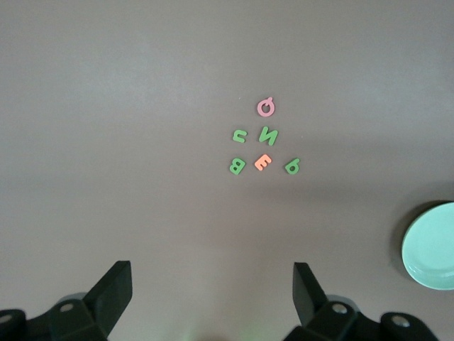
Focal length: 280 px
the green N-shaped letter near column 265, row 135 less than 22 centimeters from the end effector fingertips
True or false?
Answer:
False
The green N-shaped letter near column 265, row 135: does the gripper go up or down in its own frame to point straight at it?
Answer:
Up
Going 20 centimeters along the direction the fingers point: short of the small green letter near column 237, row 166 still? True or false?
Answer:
True
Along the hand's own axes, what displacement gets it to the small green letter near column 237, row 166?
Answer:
2.6 centimeters to the right; 4.1 centimeters up; 40.7 centimeters forward
